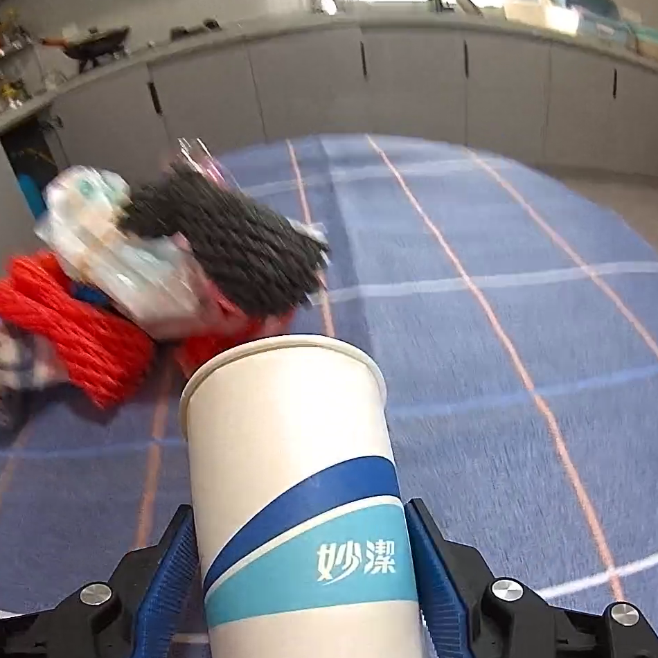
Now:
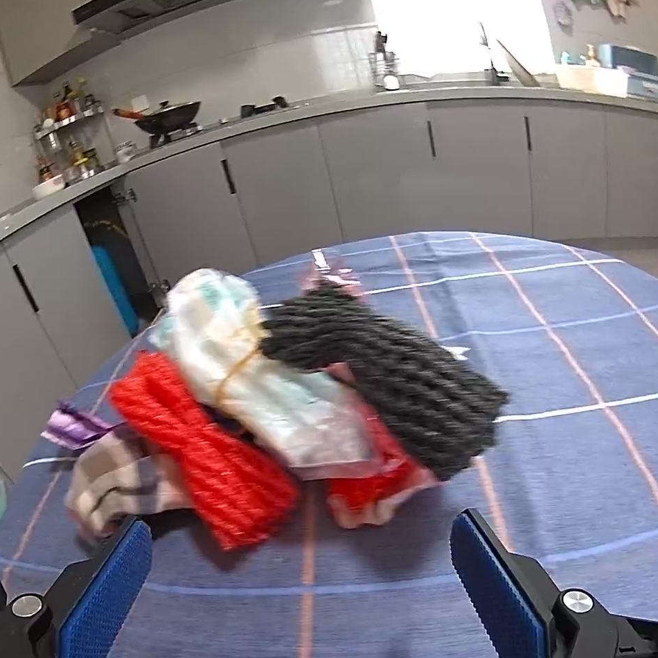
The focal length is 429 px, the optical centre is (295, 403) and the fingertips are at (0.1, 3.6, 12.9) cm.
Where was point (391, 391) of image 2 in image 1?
[207, 240]
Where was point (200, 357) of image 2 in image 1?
[71, 239]
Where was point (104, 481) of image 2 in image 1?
out of view
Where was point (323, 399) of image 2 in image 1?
[166, 262]
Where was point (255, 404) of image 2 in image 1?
[111, 271]
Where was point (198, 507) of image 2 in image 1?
[70, 378]
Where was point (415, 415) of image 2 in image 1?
[222, 256]
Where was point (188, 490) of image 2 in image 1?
[62, 364]
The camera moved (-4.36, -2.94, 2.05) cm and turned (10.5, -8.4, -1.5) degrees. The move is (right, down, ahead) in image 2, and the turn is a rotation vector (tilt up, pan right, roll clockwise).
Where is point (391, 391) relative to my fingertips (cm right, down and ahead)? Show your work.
Same point in image 1: (207, 240)
Lens distortion: small
With the camera's turn undone = (207, 240) rotated by (-10.5, 8.4, 1.5) degrees = (277, 326)
Shift in x = 277 - 391 = -114 px
Pixels from centre = 277 - 295 = -18 px
Depth = (focal length * move right - pixels from centre * move ahead) / shift = (429 * (-4.36) - (-18) * 2.05) / (-114) = (-1870.44 - (-36.9)) / (-114) = -1833.54 / (-114) = 16.1 cm
Right of the camera = (x - centre x) * depth / focal length = (391 - 295) * 16.1 / 429 = 3.6 cm
Down from the camera = (y - centre y) * depth / focal length = (391 - 403) * 16.1 / 429 = -0.5 cm
Offset = (right, down, depth) - fingertips = (3.6, -0.5, 16.1) - (0.1, 3.6, 12.9) = (3.5, -4.1, 3.2) cm
Between the fingers? no
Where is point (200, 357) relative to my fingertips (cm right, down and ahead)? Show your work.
Same point in image 1: (71, 239)
Lens distortion: too large to triangulate
Estimated depth: about 21.3 cm
Right of the camera = (x - centre x) * depth / focal length = (200 - 295) * 21.3 / 429 = -4.7 cm
Down from the camera = (y - centre y) * depth / focal length = (357 - 403) * 21.3 / 429 = -2.3 cm
Offset = (right, down, depth) - fingertips = (-4.7, -2.3, 21.3) - (0.1, 3.6, 12.9) = (-4.8, -5.9, 8.4) cm
Between the fingers? no
